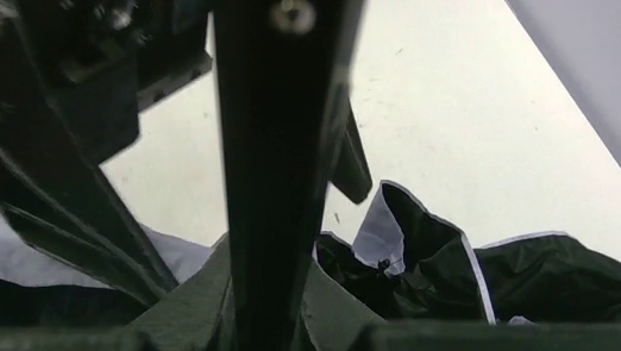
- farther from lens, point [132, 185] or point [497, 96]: point [497, 96]
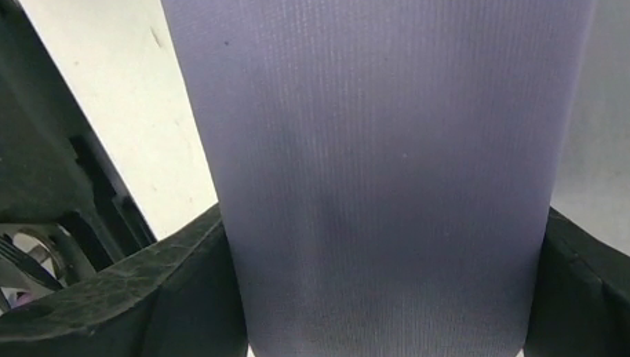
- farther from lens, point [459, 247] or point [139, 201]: point [139, 201]
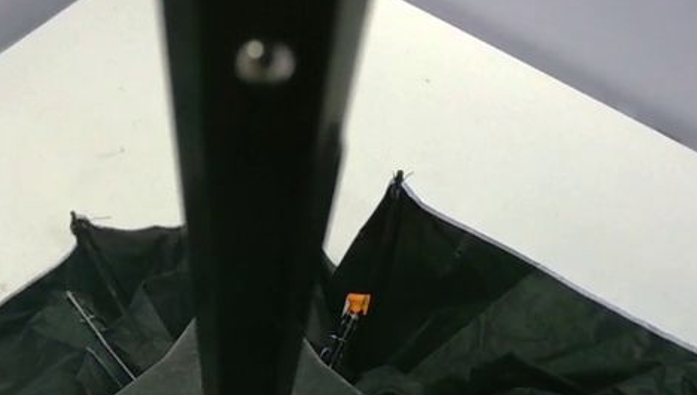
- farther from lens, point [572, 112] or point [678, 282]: point [572, 112]
